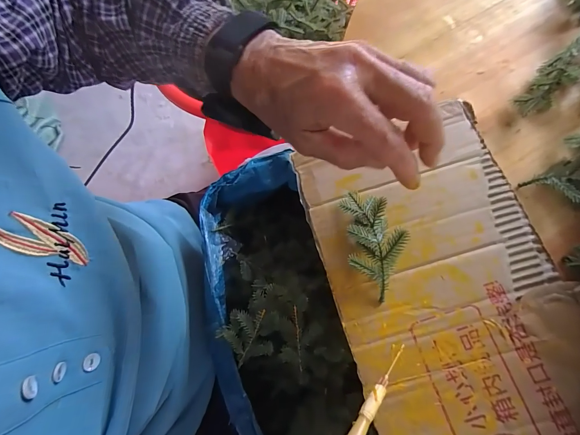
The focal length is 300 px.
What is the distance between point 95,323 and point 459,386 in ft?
0.925

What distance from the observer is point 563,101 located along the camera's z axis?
27.4cm

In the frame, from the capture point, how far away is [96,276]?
9.51 inches

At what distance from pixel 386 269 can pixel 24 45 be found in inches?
11.86

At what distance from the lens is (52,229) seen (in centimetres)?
21.9

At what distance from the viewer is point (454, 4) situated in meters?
0.321

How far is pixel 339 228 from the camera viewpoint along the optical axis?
26.2 cm

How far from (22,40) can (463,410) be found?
398 millimetres

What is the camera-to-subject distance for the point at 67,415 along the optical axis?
8.58 inches

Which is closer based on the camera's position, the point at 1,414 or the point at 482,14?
the point at 1,414

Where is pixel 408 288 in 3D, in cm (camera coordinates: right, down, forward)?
(9.6, 5.8, 24.1)

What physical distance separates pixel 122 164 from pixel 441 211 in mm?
1219

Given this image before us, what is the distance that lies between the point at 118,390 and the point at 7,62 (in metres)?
0.256

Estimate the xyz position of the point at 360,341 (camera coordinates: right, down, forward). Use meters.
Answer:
(0.055, 0.097, 0.234)

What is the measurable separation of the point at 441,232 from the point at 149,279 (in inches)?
11.19

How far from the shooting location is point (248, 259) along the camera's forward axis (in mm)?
381

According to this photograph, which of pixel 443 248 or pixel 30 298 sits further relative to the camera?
pixel 443 248

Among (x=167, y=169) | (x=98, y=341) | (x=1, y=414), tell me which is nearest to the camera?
(x=1, y=414)

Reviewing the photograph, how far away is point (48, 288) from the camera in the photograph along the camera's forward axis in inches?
8.33

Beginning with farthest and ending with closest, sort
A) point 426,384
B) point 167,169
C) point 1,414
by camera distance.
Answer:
1. point 167,169
2. point 426,384
3. point 1,414

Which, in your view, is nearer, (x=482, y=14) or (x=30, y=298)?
(x=30, y=298)

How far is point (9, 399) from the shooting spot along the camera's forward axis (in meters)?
0.175

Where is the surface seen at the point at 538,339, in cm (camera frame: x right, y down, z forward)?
(18.1, 8.8, 21.6)
